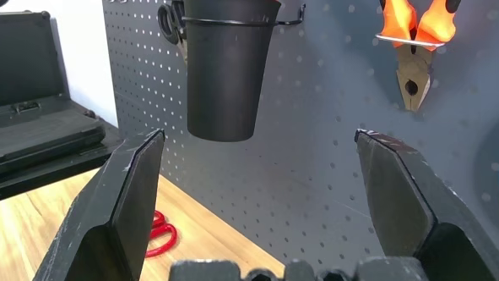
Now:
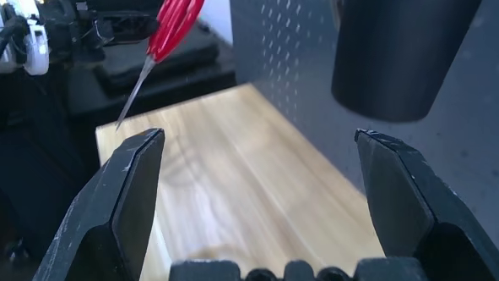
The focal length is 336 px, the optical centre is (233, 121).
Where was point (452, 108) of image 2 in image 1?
[278, 141]
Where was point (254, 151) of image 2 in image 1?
hidden
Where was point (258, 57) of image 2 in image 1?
[141, 130]
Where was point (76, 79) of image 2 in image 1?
out of view
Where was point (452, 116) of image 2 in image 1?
[279, 146]
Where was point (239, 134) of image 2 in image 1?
hidden
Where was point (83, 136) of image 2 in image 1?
out of view
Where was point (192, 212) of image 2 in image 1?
hidden
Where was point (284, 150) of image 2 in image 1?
[168, 206]
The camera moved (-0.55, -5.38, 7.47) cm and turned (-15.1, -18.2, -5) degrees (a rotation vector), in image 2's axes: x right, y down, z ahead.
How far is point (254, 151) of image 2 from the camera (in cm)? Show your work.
Same point in image 1: hidden, so can't triangulate
Depth ≈ 48.8 cm
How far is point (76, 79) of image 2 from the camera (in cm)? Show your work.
Same point in image 1: out of view, so can't triangulate
Depth ≈ 93.8 cm
